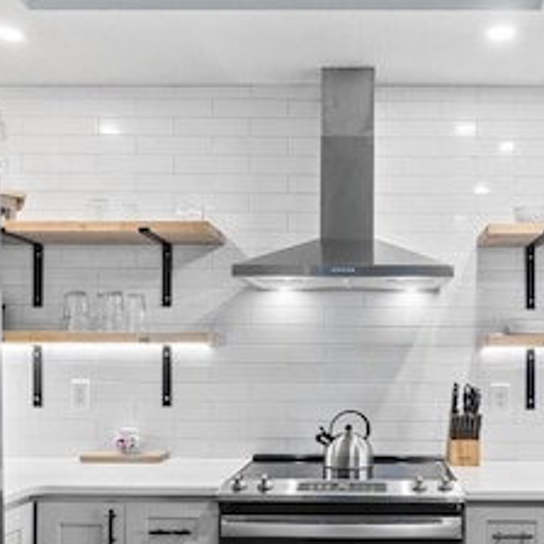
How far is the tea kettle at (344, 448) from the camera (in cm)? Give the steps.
Endpoints: (344, 409), (344, 478)
True span ≈ 23.9 cm
Span in the image = 478 − 409 = 69 px
Focal length ≈ 860 px
Depth = focal length × true span ÷ span in the image = 860 × 23.9 ÷ 69 = 297.9 cm
